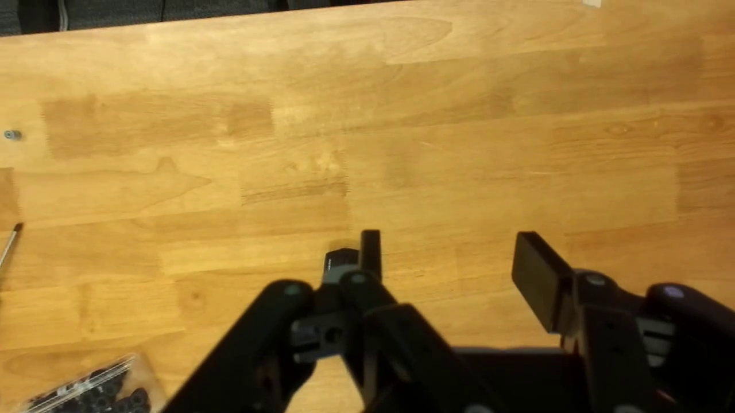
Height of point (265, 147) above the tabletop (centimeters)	0
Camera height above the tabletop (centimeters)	53
